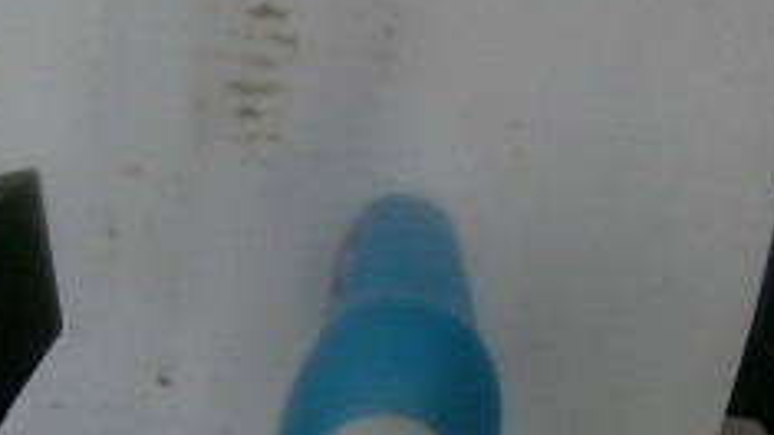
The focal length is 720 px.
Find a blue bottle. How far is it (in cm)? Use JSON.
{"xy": [393, 410], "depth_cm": 15.0}
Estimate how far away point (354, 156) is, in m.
0.322
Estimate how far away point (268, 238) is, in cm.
33.0
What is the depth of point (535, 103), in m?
0.312
